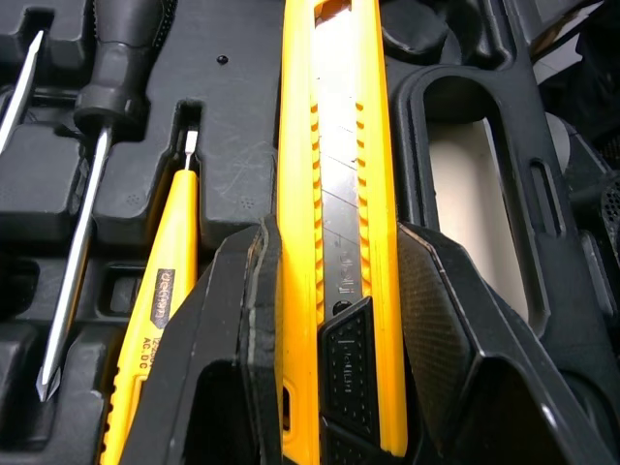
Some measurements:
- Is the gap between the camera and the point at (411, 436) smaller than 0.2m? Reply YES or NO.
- YES
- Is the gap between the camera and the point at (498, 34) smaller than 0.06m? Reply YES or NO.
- NO
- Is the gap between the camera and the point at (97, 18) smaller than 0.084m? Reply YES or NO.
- NO
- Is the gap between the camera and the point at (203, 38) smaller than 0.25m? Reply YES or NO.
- YES
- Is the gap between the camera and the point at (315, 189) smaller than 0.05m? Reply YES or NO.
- NO
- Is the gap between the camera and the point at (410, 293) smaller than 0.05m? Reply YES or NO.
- NO
